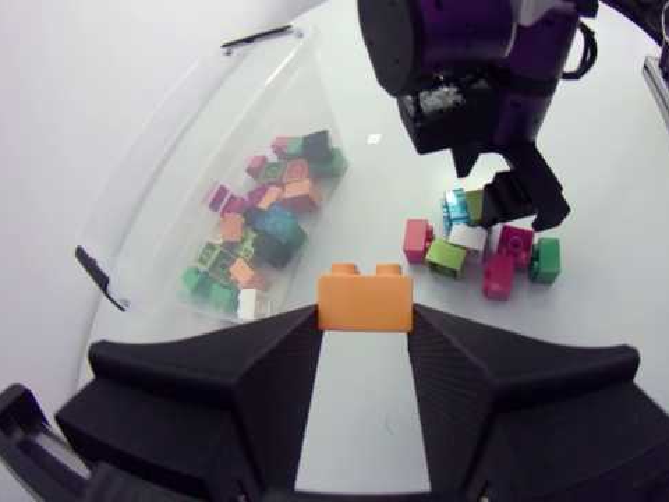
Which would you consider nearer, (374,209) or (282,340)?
(282,340)

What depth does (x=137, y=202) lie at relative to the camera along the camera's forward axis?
11.77 inches

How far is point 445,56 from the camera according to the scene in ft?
0.356

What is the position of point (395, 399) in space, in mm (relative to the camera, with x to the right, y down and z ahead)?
(50, 129, 249)

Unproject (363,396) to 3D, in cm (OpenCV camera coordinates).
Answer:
(2.3, 13.0, 26.1)

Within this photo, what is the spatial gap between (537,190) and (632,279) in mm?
168

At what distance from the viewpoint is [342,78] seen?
1.563ft

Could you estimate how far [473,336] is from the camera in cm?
6.3

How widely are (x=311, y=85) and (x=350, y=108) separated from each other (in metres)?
0.174

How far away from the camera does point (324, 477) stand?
23.8 centimetres

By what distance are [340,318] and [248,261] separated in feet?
0.604

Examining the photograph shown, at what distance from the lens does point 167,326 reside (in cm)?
38.5

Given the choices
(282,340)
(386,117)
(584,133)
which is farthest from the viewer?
(386,117)

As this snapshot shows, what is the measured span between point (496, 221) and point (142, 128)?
0.370 metres

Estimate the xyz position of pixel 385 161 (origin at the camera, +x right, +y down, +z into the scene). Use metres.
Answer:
(0.060, -0.107, 0.363)

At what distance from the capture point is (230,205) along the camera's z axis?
0.742 feet

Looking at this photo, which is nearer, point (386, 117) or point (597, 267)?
point (597, 267)

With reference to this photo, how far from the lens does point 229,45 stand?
0.292 m

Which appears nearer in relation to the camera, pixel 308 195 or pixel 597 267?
pixel 597 267

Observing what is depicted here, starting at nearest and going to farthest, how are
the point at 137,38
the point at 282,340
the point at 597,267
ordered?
the point at 282,340 → the point at 597,267 → the point at 137,38

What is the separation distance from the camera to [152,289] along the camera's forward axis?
168 mm

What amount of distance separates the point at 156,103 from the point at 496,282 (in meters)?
0.683

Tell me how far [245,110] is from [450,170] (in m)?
0.226
